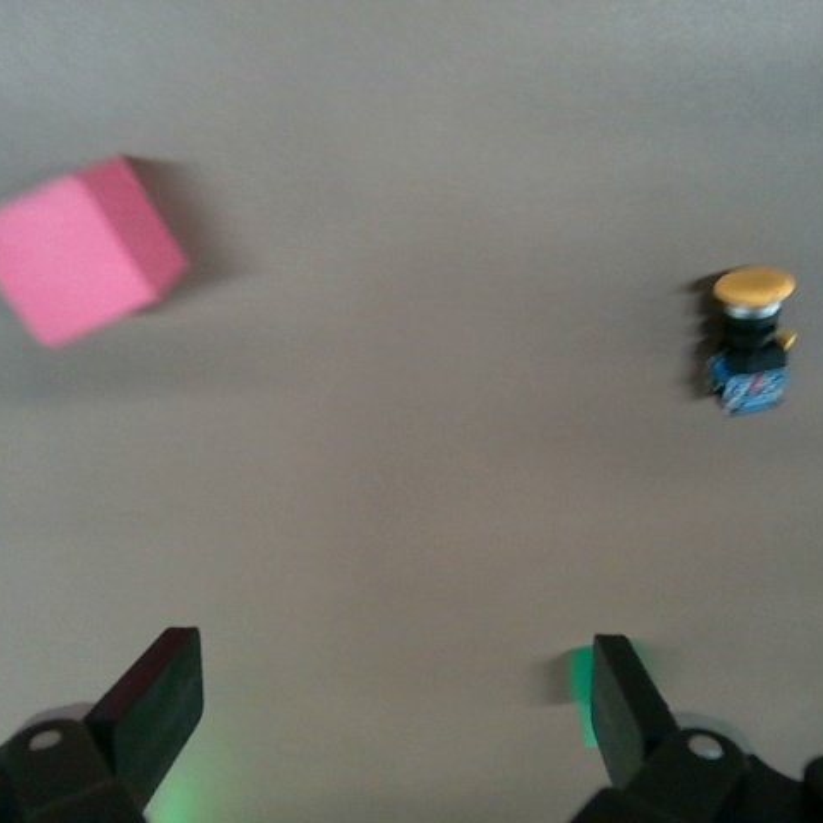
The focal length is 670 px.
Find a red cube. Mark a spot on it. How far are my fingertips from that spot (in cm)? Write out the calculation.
Where the fingertips would meet: at (397, 670), depth ≈ 16.4 cm
Red cube: at (71, 251), depth ≈ 28.4 cm
Ahead = object depth − fingertip depth = 28.4 − 16.4 = 12.0 cm
Right of the fingertips ≈ -14.8 cm
Down from the fingertips ≈ -13.5 cm
Total distance = √(ahead² + right² + down²) = √(12.0² + (-14.8)² + (-13.5)²) = 23.4 cm
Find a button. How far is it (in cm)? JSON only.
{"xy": [751, 335], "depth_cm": 36.1}
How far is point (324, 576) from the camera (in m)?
0.457
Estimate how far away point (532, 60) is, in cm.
31.6
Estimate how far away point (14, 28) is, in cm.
29.4
